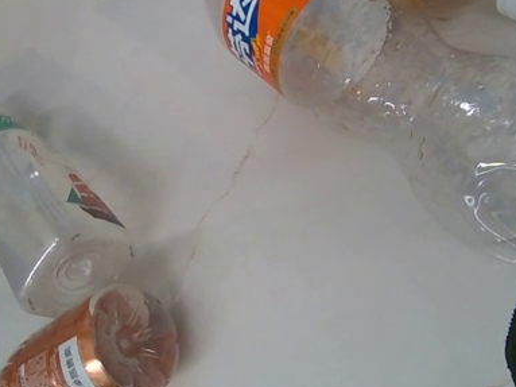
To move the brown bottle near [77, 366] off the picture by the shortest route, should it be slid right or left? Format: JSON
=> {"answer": "left"}
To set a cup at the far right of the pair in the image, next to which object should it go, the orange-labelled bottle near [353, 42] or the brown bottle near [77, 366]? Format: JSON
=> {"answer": "the orange-labelled bottle"}
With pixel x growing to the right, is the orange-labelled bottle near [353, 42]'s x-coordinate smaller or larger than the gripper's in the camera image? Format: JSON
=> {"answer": "larger"}
